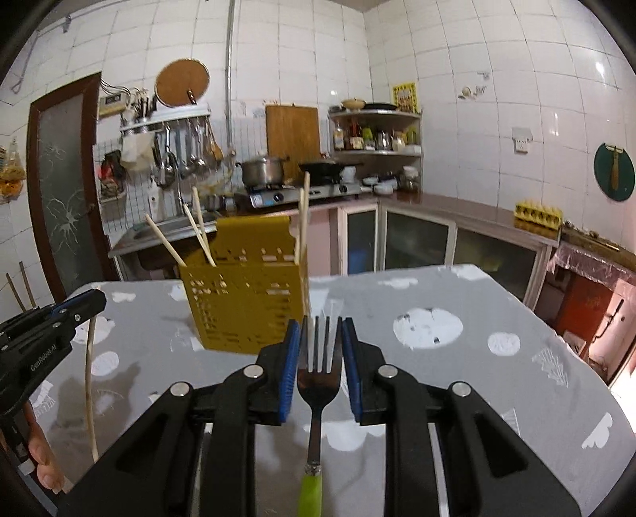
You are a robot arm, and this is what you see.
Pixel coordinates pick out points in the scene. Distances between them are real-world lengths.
Q1. Give me the direct distance from the point at (x=378, y=212) to the point at (x=384, y=64). Reply in plain English.
A1. roughly 1.50 metres

Q2. Give me the direct distance from the point at (x=507, y=263) to the point at (x=251, y=263). Reply in plain English.
A2. roughly 1.16 metres

Q3. Give me the direct distance from the point at (x=332, y=154) to the point at (x=404, y=125). Reply in plain English.
A3. roughly 0.66 metres

